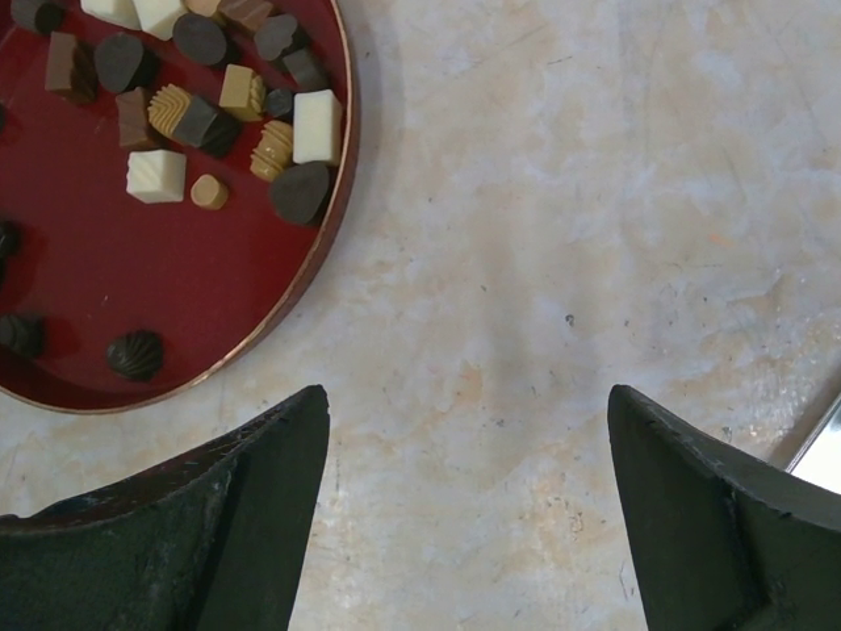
What left-right shift would put the TCP in line with the plate at pixel x=59, y=303?
A) right: 250 mm
B) left: 250 mm
Answer: B) left: 250 mm
